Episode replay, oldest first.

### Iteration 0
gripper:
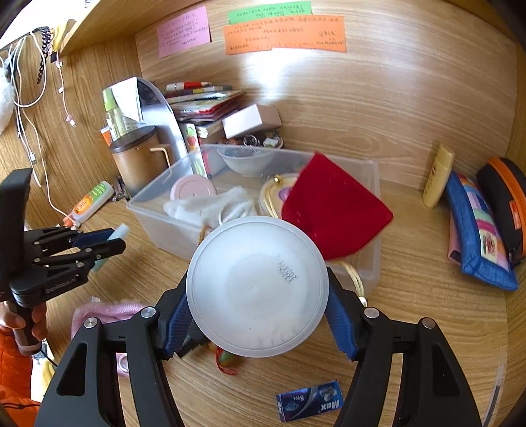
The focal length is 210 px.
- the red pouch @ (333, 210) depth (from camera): 15.3 cm

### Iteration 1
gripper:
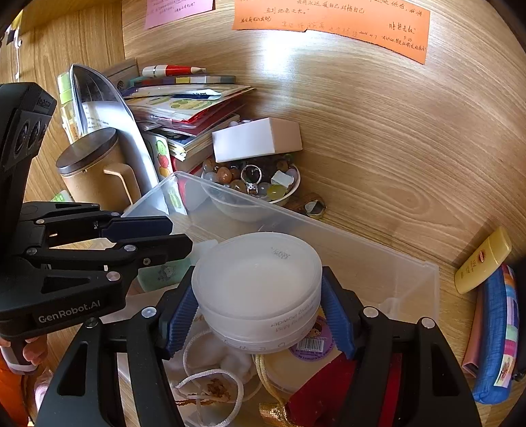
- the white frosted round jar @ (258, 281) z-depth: 8.4 cm
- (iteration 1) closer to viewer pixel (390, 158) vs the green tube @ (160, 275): the green tube @ (160, 275)

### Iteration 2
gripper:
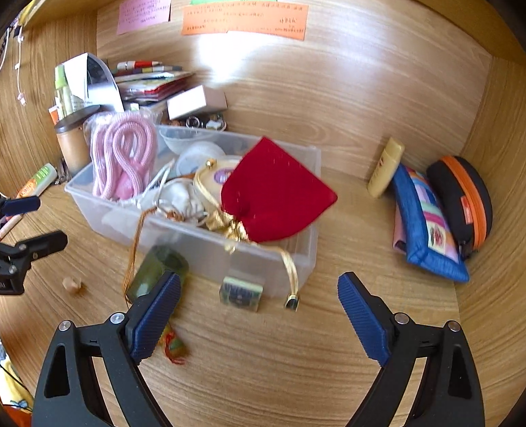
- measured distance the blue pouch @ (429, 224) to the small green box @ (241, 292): 22.1 cm

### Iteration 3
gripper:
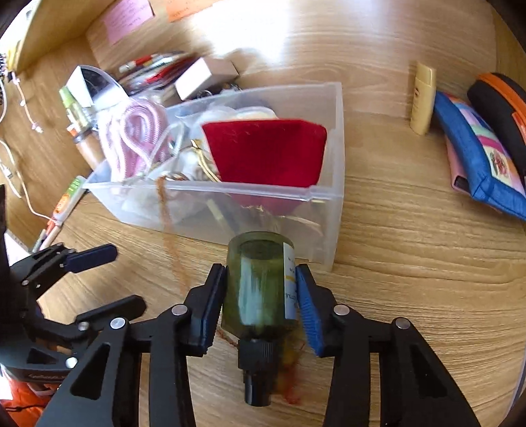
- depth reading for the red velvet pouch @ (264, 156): 12.3 cm

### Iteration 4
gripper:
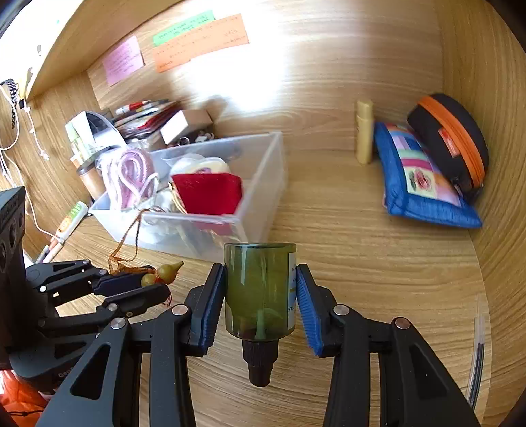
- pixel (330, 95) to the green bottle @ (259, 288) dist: 32.0 cm
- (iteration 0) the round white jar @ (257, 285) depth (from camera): 8.4 cm
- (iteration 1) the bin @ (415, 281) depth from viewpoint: 13.5 cm
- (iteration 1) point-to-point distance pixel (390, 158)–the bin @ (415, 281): 13.1 cm
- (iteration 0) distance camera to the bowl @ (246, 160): 30.3 cm
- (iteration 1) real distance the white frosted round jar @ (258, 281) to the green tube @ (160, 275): 8.9 cm
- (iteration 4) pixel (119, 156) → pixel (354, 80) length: 37.2 cm
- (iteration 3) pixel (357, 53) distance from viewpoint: 20.7 cm
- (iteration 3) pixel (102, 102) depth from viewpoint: 25.5 cm
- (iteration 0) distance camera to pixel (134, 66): 35.0 cm
